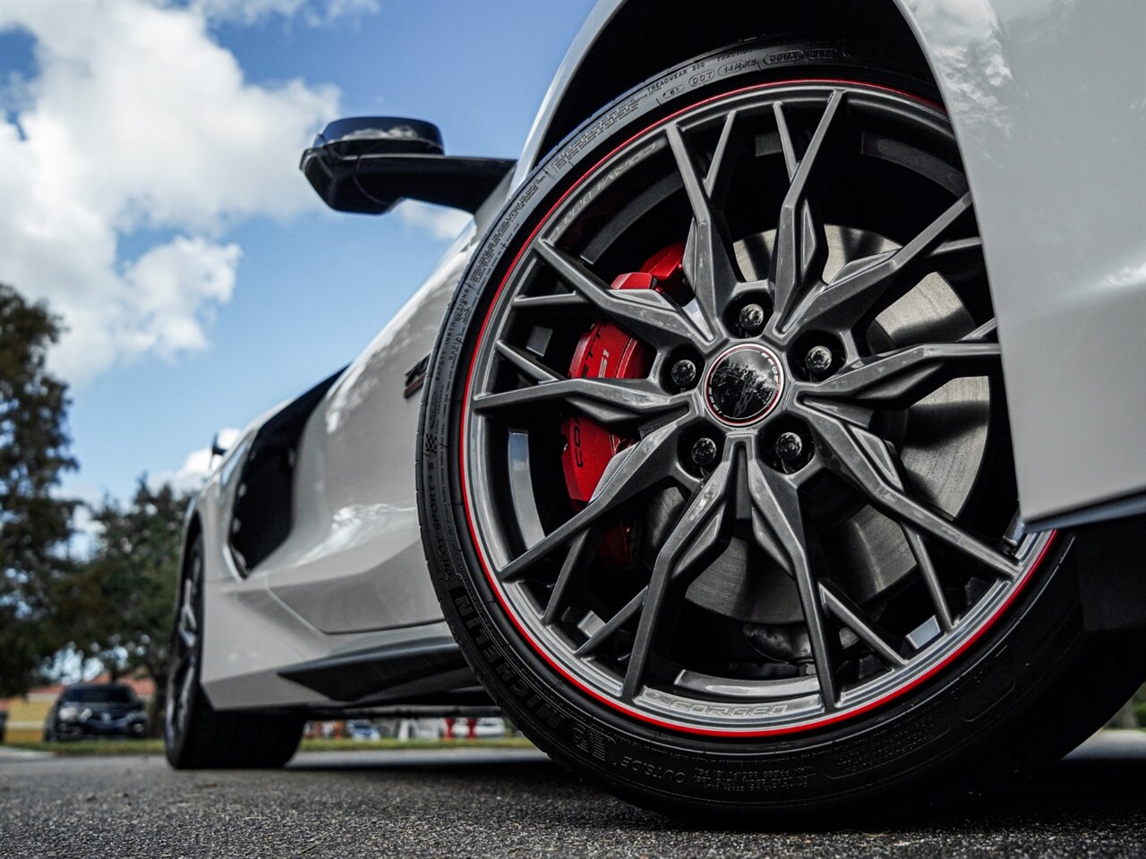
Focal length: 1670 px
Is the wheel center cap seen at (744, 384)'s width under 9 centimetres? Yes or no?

Yes.

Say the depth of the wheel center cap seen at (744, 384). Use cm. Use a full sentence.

Looking through the camera, the wheel center cap seen at (744, 384) is about 129.5 centimetres away.

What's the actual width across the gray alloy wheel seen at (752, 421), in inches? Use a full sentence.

The real width of the gray alloy wheel seen at (752, 421) is roughly 20.4 inches.

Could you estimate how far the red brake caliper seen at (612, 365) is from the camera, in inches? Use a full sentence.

From the lens, the red brake caliper seen at (612, 365) is about 57.1 inches away.

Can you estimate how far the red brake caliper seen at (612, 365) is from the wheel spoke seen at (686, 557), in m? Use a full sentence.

The wheel spoke seen at (686, 557) and the red brake caliper seen at (612, 365) sit about 0.218 metres from each other.

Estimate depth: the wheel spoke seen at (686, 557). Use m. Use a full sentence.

Looking through the camera, the wheel spoke seen at (686, 557) is about 1.307 metres away.

